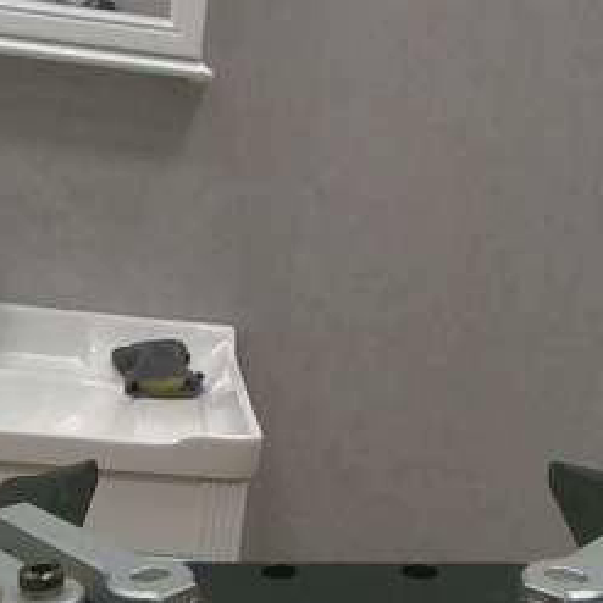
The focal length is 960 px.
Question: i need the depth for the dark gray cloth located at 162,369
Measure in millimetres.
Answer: 1228 millimeters

